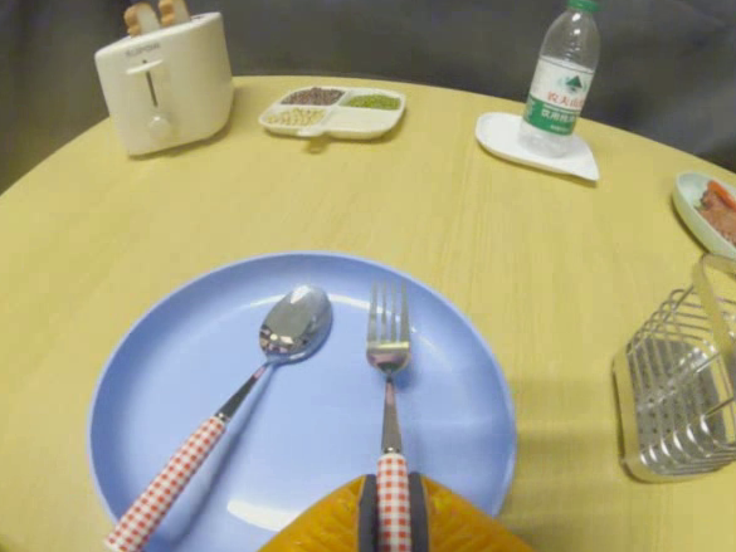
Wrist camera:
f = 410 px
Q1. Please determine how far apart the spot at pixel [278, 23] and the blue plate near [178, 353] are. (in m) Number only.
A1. 0.690

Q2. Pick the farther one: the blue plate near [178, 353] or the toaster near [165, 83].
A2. toaster

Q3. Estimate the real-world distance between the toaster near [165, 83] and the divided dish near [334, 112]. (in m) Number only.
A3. 0.196

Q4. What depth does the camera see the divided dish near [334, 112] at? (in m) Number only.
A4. 0.443

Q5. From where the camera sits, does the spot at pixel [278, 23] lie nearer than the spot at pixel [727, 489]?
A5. no

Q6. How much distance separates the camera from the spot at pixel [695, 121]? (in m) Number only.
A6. 0.509

